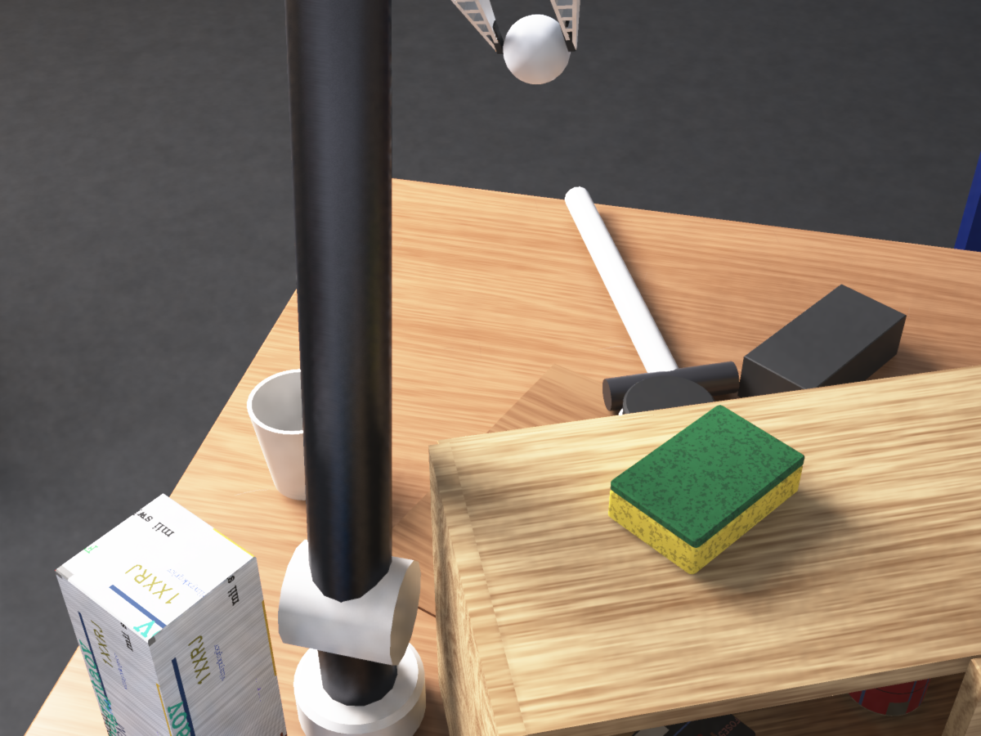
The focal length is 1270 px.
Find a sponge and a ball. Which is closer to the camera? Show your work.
Sponge: at (705, 487), depth ≈ 64.2 cm
Ball: at (535, 50), depth ≈ 104.2 cm
Comparison: 64.2 < 104.2
Closer to the camera: sponge
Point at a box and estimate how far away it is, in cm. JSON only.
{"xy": [825, 346], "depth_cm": 104.9}
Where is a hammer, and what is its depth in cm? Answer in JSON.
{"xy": [637, 314], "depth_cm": 111.0}
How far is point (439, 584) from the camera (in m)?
0.745
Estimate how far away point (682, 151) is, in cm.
282.4
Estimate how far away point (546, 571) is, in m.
0.634
